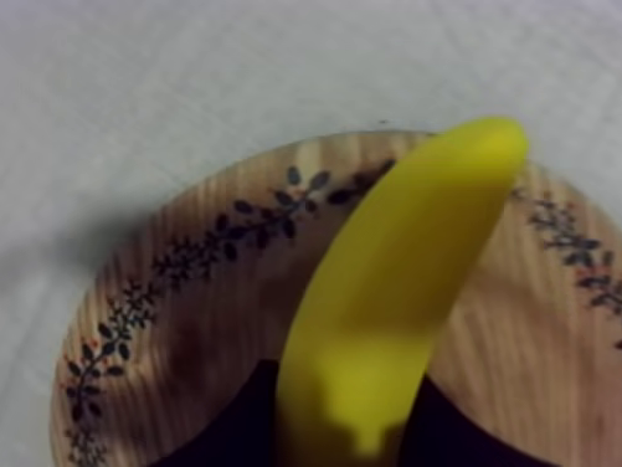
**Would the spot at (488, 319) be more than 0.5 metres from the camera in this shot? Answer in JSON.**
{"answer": false}

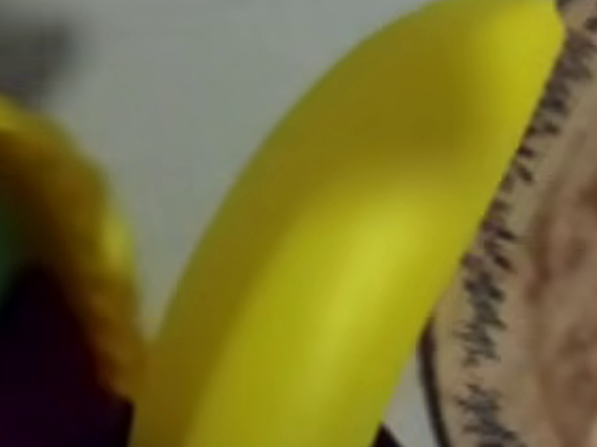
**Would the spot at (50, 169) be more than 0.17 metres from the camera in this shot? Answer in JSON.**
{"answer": true}

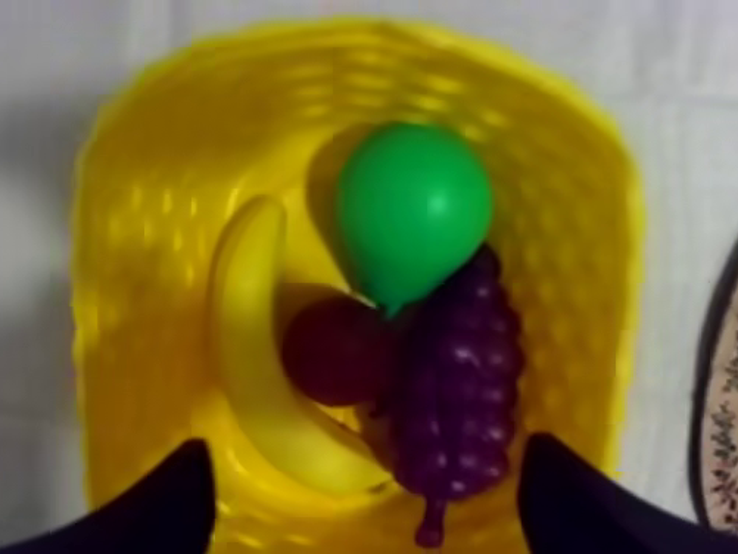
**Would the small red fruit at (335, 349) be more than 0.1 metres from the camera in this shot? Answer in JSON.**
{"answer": true}

